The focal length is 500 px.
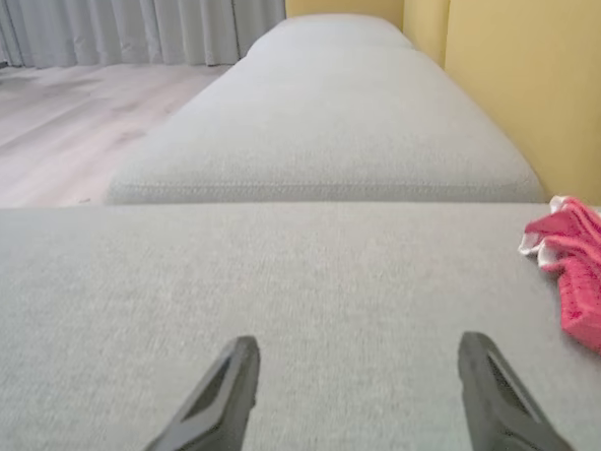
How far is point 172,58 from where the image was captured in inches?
149.78

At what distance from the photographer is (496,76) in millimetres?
935

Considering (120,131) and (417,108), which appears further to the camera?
(120,131)

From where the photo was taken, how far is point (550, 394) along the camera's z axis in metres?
0.210

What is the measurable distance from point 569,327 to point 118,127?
2240 millimetres

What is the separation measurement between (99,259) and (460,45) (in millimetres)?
1219

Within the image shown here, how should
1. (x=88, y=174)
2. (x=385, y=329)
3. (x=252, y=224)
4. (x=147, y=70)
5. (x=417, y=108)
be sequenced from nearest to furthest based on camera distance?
1. (x=385, y=329)
2. (x=252, y=224)
3. (x=417, y=108)
4. (x=88, y=174)
5. (x=147, y=70)

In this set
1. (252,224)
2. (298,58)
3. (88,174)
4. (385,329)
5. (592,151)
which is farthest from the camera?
(88,174)

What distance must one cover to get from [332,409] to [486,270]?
15.6cm

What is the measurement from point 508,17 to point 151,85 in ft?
8.237

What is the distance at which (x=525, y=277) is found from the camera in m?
0.303

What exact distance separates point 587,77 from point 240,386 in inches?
24.62

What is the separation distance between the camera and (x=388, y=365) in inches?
9.11

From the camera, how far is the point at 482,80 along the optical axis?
104.4cm

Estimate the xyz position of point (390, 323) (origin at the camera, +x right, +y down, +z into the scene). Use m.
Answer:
(0.048, 0.052, 0.260)

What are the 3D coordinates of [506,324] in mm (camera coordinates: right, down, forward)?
(111, 53, 258)

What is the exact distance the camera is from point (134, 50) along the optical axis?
3.822m

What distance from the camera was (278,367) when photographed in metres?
0.233

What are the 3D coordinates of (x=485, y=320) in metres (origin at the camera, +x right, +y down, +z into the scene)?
(0.101, 0.051, 0.261)

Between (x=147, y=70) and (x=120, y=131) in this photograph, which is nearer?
(x=120, y=131)

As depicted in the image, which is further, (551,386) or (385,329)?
(385,329)

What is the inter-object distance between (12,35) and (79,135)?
219.0 centimetres

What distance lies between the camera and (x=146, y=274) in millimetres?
314
